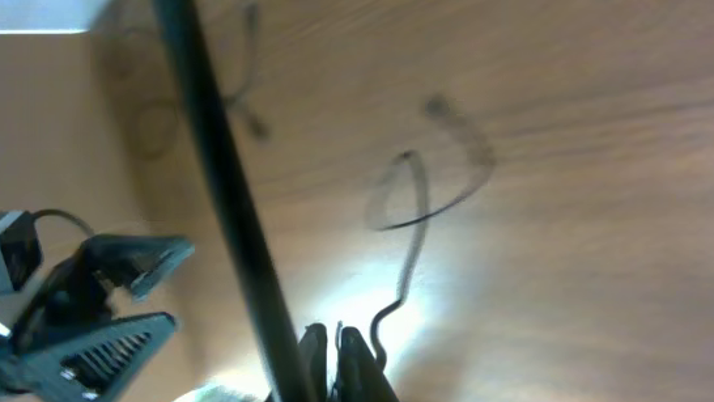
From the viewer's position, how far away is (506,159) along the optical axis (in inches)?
14.93

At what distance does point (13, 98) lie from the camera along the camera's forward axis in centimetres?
76.3

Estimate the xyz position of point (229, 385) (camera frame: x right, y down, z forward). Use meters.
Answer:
(-0.264, 0.381, 0.871)

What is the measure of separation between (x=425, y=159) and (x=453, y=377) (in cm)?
25.4

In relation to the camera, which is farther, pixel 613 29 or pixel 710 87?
pixel 613 29

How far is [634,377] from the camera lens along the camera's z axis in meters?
0.368

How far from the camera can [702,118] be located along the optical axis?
11.41 inches

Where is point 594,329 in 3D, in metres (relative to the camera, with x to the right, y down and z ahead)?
(0.205, 0.111, 0.377)

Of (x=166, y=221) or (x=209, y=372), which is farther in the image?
(x=209, y=372)

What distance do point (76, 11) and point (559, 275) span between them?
0.906 metres

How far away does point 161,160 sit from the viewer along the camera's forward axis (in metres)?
0.782

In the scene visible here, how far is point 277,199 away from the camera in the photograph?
0.596m

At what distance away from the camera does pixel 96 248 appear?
1.087ft

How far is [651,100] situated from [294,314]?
1.711ft

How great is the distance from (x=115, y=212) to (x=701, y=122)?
0.956m

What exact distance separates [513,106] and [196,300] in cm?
72.8

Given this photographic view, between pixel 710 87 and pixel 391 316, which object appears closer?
pixel 710 87

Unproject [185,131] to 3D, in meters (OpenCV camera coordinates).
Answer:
(-0.290, -0.117, 0.698)

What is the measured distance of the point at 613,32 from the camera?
0.304 meters

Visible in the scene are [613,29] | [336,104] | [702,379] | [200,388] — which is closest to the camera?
[613,29]

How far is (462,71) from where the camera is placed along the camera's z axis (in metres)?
0.380

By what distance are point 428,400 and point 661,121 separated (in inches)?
15.47

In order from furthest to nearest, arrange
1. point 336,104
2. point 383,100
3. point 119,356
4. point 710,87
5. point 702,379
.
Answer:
point 336,104 > point 383,100 > point 702,379 > point 710,87 > point 119,356
